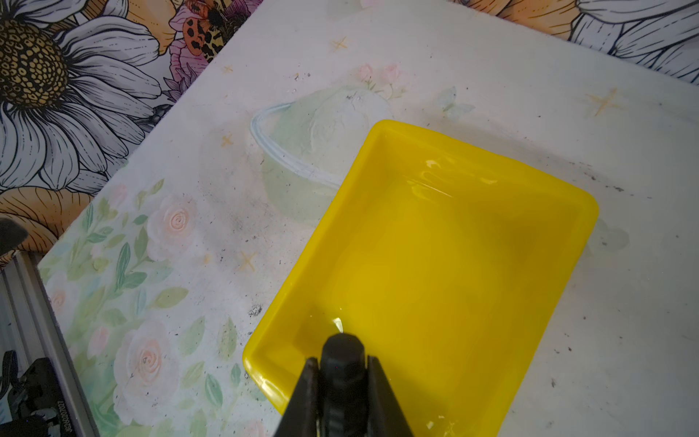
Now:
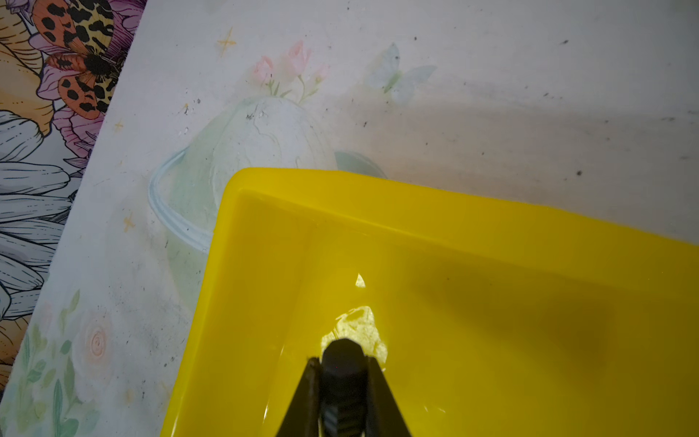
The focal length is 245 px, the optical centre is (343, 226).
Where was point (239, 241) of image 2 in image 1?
[372, 154]
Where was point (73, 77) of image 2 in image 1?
[196, 19]
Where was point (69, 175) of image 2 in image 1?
[161, 91]
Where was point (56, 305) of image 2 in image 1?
[133, 187]
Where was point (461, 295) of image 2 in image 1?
[465, 221]
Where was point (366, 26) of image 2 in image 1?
[440, 70]
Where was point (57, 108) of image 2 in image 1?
[176, 38]
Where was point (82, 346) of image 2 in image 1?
[160, 220]
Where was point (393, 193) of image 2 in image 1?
[460, 148]
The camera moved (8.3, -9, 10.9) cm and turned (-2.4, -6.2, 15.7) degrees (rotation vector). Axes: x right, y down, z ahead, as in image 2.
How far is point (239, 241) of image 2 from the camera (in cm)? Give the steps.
Same point in image 1: (372, 154)
Lens distortion: small
With the camera's turn undone = (372, 154) rotated by (2.4, 6.2, -15.7) degrees = (377, 133)
Parallax in x = 377 - 239 = 138 px
Pixels from centre = 377 - 343 = 34 px
Depth = (focal length · move right - pixels from centre · move ahead) / parallax = (245 · 8.3 - 34 · 10.9) / 138 = (2033.5 - 370.6) / 138 = 1662.9 / 138 = 12.1 cm
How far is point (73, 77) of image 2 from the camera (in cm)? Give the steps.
Same point in image 1: (196, 19)
Lens distortion: small, but non-square pixels can throw off triangulation
Estimated depth ≈ 35.3 cm
